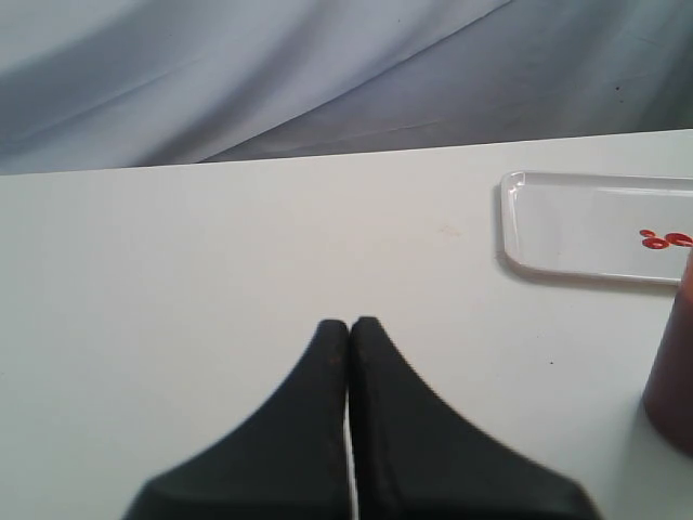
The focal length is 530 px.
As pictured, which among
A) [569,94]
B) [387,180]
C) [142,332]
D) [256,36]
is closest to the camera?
[142,332]

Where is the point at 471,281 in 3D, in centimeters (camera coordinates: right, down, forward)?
(10.6, 3.8, 44.4)

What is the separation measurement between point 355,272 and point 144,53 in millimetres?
793

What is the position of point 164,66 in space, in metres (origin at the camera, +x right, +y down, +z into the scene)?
(-0.354, -0.332, 1.053)

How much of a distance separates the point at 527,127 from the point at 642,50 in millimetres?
286

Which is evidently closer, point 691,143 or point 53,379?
point 53,379

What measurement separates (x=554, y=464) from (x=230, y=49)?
96.3 cm

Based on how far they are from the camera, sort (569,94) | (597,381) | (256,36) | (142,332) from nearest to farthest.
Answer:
(597,381) < (142,332) < (256,36) < (569,94)

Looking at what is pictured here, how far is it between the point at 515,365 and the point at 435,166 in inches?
12.69

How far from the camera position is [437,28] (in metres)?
1.090

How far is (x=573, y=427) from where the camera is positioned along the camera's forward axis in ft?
1.045

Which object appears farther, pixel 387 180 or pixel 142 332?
pixel 387 180

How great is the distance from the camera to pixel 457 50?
3.686 feet

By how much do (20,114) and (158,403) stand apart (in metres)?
0.938

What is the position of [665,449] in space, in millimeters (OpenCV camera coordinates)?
(181, 120, 303)

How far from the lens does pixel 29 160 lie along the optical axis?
3.621 ft

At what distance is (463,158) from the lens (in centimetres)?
65.0

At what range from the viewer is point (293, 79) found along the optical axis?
43.48 inches

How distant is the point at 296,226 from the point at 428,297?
0.167 m

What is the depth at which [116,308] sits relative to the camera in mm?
439

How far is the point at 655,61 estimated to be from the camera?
121.2cm

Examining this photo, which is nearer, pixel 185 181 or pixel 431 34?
pixel 185 181

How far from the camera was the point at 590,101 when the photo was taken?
124.1 centimetres
